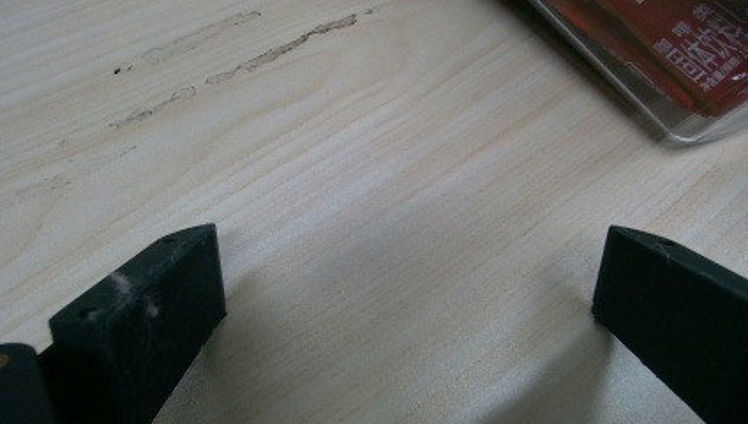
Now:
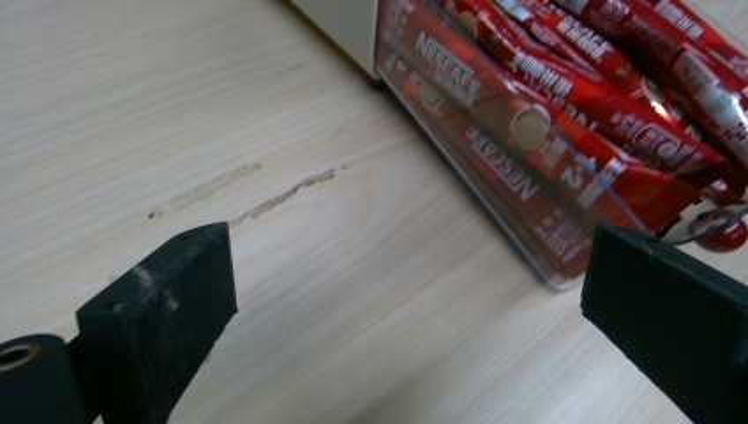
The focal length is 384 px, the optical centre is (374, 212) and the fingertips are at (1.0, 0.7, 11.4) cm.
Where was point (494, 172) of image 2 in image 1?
out of view
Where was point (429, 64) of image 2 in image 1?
out of view
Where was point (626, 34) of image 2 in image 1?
out of view
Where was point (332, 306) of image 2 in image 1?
[355, 172]
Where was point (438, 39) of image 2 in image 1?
out of view
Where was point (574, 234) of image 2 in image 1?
[728, 39]
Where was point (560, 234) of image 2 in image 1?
[701, 44]
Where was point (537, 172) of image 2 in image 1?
out of view
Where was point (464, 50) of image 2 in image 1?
out of view
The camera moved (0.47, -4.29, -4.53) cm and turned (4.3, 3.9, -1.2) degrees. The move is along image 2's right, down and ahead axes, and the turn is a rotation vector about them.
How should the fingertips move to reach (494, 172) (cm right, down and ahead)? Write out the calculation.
Same point in image 1: out of view, so can't triangulate
Depth: about 16.3 cm
Right of the camera = (x - centre x) * depth / focal length = (494 - 374) * 16.3 / 384 = 5.1 cm
Down from the camera = (y - centre y) * depth / focal length = (172 - 212) * 16.3 / 384 = -1.7 cm
Offset = (right, down, depth) - fingertips = (5.1, -1.7, 16.3) - (1.0, 0.7, 11.4) = (4.1, -2.4, 4.9) cm
Between the fingers? no
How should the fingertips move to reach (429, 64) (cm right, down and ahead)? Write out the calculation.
Same point in image 1: out of view, so can't triangulate
Depth: about 16.5 cm
Right of the camera = (x - centre x) * depth / focal length = (429 - 374) * 16.5 / 384 = 2.4 cm
Down from the camera = (y - centre y) * depth / focal length = (64 - 212) * 16.5 / 384 = -6.4 cm
Offset = (right, down, depth) - fingertips = (2.4, -6.4, 16.5) - (1.0, 0.7, 11.4) = (1.4, -7.1, 5.1) cm
Between the fingers? no
